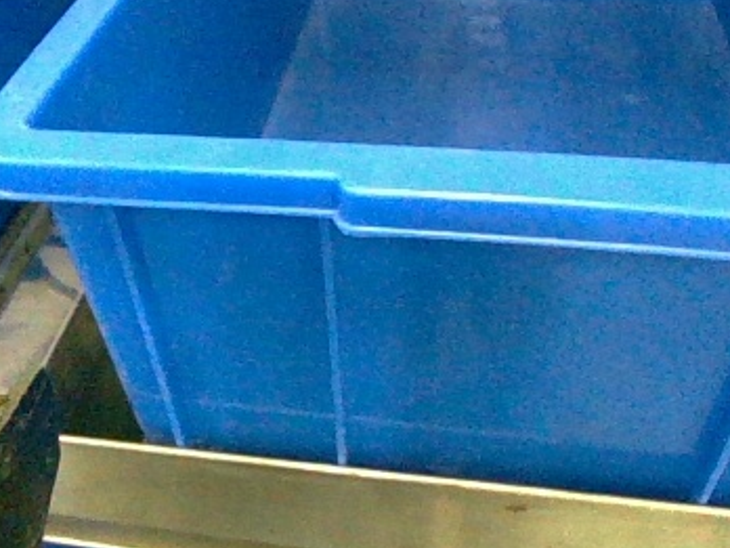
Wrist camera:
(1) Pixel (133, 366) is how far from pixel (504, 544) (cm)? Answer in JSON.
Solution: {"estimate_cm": 15.6}
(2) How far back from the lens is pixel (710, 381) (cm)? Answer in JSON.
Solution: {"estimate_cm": 26.7}
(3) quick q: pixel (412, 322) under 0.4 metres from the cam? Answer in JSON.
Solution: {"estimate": true}
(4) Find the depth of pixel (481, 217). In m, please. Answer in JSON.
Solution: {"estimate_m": 0.214}
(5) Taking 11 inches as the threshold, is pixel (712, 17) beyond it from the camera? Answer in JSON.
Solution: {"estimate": true}
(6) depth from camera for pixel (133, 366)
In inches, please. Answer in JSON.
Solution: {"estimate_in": 12.2}
